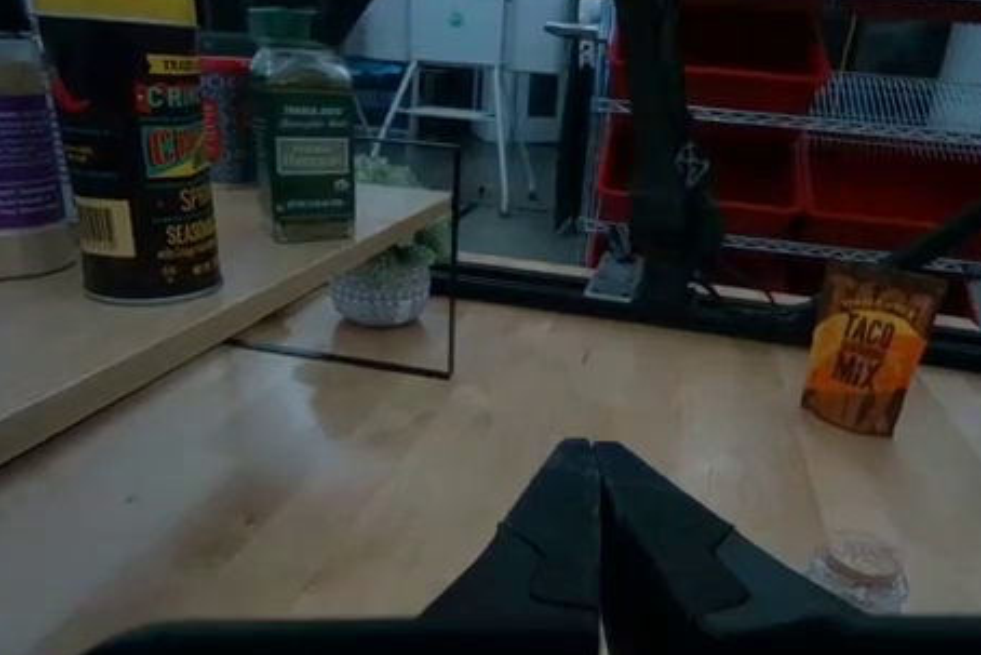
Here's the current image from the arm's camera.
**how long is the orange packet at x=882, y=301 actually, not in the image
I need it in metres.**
close to 0.124 metres

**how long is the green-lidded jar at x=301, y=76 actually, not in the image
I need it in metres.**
close to 0.106 metres

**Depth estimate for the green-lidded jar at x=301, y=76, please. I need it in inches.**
Maybe 12.6 inches.

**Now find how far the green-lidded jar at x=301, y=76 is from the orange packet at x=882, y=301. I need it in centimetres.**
It comes to 40.4 centimetres.

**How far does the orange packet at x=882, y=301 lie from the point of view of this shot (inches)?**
The orange packet at x=882, y=301 sits about 19.4 inches away.

